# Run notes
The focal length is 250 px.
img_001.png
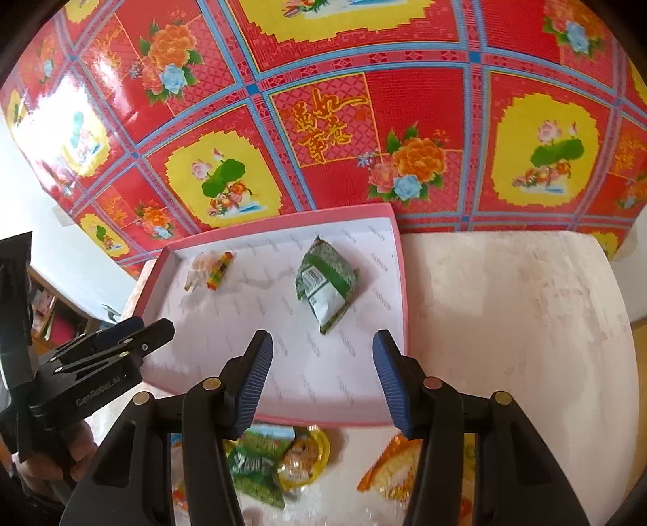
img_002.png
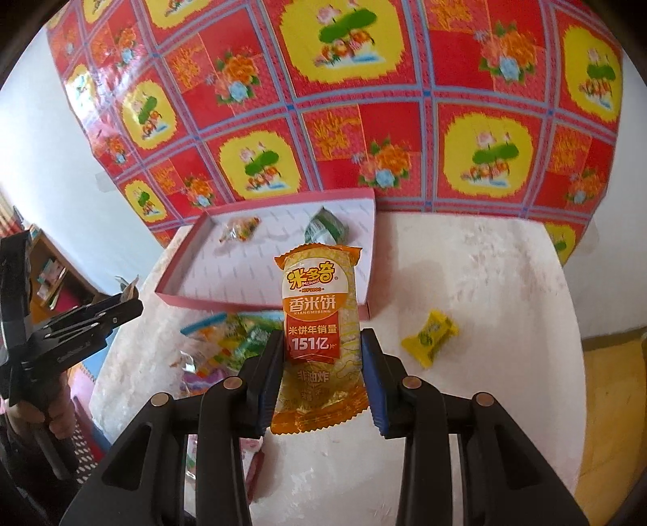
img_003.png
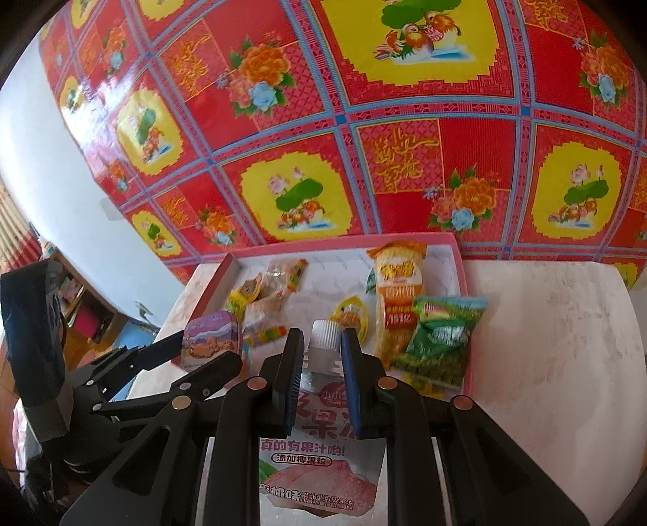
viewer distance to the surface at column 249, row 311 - 25 cm
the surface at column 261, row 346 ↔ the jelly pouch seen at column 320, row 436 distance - 16 cm
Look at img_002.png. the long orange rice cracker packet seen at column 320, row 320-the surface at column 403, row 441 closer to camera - The long orange rice cracker packet seen at column 320, row 320
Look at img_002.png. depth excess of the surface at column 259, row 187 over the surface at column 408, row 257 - 8 cm
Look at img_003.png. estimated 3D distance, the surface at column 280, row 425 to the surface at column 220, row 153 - 24 cm
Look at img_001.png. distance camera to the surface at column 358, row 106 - 14 cm
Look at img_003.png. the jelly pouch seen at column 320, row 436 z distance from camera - 9 cm
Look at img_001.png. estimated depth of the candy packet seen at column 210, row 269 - 24 cm
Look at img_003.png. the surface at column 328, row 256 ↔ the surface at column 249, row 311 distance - 11 cm
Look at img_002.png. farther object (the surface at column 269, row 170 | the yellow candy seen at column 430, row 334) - The surface at column 269, row 170
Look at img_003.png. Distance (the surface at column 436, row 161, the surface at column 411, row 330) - 14 cm
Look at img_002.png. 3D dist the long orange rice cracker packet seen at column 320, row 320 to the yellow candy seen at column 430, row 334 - 12 cm
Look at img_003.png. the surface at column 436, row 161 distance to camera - 17 cm
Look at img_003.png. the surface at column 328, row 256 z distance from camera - 29 cm
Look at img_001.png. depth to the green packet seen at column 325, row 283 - 17 cm
